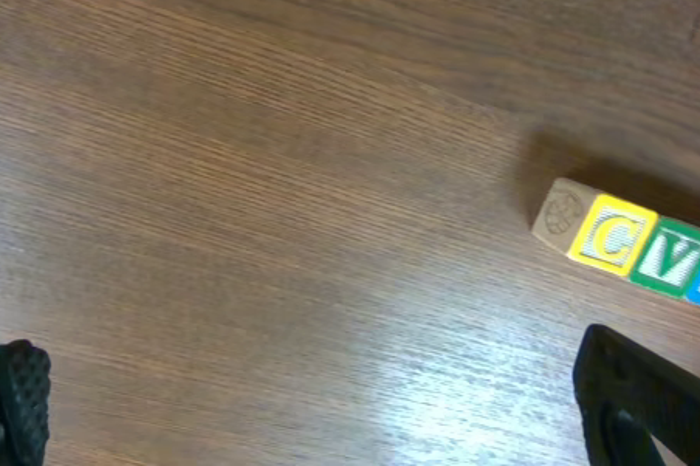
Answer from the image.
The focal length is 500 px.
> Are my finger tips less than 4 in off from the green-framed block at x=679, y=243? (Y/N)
N
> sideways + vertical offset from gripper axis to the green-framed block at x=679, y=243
right 6.3 in / down 1.6 in
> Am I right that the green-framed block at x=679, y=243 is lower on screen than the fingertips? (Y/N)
N
